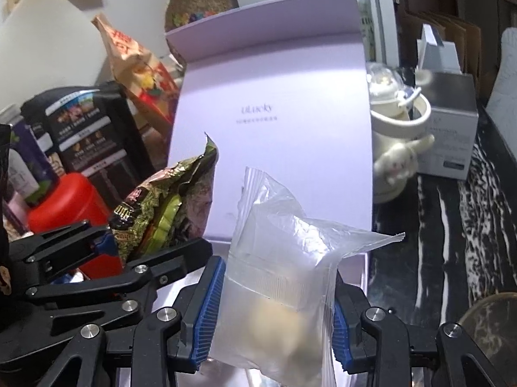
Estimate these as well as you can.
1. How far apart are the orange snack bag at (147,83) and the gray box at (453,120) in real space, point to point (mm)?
They're about 377 mm apart.
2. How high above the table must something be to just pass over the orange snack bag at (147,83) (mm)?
Its top is 266 mm up.
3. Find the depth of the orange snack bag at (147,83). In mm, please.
Maybe 274 mm.
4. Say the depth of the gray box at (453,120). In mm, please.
Depth: 270 mm.
